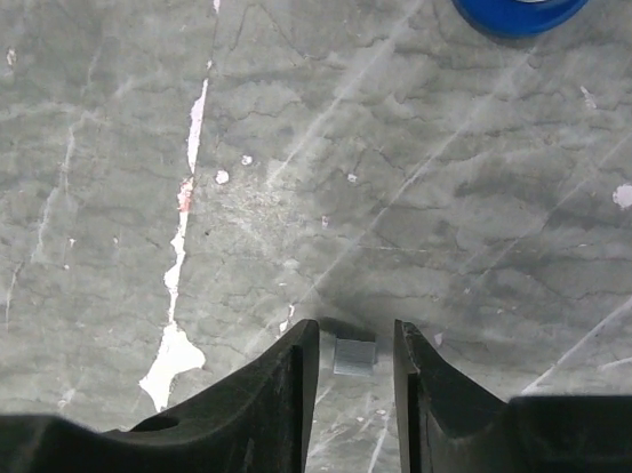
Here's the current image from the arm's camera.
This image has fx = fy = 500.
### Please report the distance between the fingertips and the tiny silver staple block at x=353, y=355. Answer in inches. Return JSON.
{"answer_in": 0.5}

